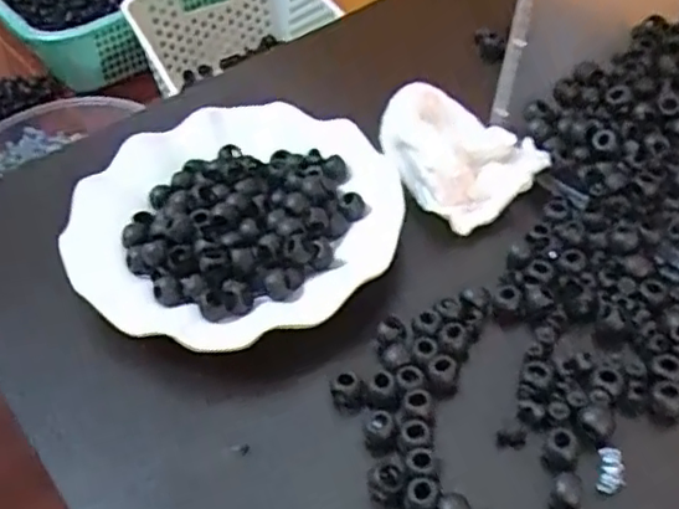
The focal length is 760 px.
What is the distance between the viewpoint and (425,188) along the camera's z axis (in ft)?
1.386

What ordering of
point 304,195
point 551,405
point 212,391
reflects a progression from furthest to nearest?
point 304,195 → point 212,391 → point 551,405

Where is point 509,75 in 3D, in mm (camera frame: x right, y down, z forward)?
(96, -101, 432)

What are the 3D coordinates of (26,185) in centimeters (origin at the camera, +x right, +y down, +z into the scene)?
(-29.8, -6.6, 71.8)

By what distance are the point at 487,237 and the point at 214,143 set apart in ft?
0.551

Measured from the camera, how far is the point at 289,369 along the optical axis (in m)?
0.367

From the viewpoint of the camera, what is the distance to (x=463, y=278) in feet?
1.302

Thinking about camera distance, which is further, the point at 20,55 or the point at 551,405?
the point at 20,55

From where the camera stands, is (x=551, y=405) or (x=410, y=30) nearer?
(x=551, y=405)

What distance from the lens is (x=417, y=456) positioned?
0.320 meters

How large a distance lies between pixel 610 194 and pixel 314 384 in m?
0.190

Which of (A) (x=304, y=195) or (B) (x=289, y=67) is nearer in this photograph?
(A) (x=304, y=195)

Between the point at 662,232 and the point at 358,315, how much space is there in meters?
0.162

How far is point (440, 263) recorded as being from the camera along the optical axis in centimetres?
41.3

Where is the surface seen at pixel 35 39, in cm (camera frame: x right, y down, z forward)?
(-38.1, -27.0, 94.6)

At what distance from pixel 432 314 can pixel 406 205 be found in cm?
7.9

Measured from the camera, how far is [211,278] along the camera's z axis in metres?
0.379

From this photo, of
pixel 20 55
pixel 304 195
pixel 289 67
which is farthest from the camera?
pixel 20 55

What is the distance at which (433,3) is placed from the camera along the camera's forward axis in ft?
2.184

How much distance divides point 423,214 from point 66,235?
19.9 centimetres

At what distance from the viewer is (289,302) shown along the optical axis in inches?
15.12

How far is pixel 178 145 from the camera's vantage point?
0.452 metres

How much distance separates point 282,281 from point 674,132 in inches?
9.38
